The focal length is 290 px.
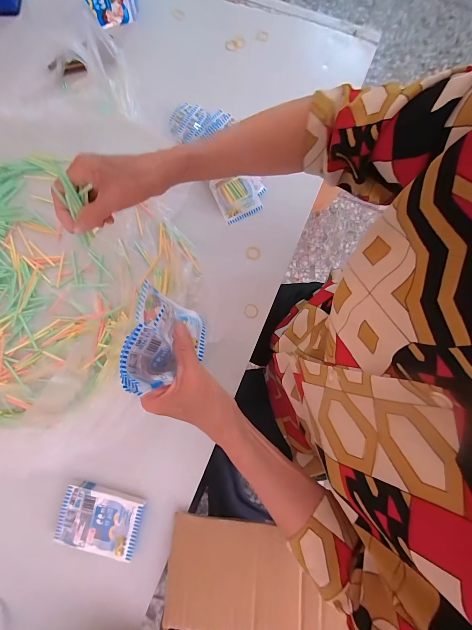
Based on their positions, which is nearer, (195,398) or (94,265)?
(195,398)

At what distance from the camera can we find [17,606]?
34.4 cm

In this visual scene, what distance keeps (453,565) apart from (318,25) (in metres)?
0.816

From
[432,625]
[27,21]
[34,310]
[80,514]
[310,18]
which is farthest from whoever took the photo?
[27,21]

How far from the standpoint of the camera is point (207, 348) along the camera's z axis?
0.420 m

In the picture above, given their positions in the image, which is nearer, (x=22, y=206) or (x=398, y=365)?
(x=398, y=365)

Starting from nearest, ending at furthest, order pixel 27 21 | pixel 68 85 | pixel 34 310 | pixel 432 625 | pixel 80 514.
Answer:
1. pixel 432 625
2. pixel 80 514
3. pixel 34 310
4. pixel 68 85
5. pixel 27 21

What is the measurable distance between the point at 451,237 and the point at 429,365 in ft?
0.303

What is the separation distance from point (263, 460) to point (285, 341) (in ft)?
0.553

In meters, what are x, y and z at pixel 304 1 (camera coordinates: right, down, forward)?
(0.379, -1.807, 1.637)

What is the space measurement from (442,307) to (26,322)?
0.499 metres

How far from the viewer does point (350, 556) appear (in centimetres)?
27.7

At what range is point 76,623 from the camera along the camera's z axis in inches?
13.40

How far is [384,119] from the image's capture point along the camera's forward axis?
26.1 centimetres

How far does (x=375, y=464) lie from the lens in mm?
238

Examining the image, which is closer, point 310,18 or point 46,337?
point 46,337

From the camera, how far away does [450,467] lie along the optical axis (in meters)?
0.202

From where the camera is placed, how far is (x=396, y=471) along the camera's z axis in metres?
0.225

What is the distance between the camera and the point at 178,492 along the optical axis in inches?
15.17

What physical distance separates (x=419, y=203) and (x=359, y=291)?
85 millimetres

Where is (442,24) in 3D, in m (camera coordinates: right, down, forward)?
(1.111, -1.586, 1.624)

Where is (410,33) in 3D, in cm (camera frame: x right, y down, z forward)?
(91.4, -150.2, 157.0)
